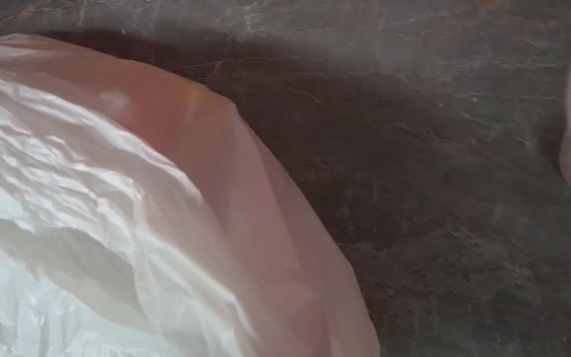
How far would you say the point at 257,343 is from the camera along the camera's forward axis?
0.301 ft

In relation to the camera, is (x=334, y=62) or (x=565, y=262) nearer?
(x=565, y=262)

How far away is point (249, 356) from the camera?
0.088 m

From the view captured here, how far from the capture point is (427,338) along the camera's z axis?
0.657ft

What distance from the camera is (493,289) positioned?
0.652 feet

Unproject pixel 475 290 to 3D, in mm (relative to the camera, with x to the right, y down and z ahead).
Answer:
(97, 53, 200)

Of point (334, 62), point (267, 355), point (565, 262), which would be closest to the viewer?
point (267, 355)

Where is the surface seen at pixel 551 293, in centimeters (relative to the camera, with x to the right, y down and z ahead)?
(13.0, 5.2, 19.4)

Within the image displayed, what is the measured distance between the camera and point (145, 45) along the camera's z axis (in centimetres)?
26.7

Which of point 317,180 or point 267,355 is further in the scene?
point 317,180

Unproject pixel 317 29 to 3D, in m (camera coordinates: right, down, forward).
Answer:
(0.021, -0.095, 0.243)

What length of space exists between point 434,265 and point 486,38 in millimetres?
129

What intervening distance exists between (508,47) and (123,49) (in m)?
0.262

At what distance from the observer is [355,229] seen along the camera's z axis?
21.6 centimetres

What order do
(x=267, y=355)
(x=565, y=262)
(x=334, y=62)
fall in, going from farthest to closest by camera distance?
(x=334, y=62) > (x=565, y=262) > (x=267, y=355)

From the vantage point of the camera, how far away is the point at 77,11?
28.7cm

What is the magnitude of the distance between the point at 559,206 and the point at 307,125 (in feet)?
0.455

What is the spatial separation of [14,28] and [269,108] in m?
0.247

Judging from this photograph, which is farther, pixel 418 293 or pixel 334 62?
pixel 334 62

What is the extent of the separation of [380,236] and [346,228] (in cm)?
1.9

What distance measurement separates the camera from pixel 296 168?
228 mm

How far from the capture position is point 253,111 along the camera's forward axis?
24.1 cm

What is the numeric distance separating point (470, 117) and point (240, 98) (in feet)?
0.461
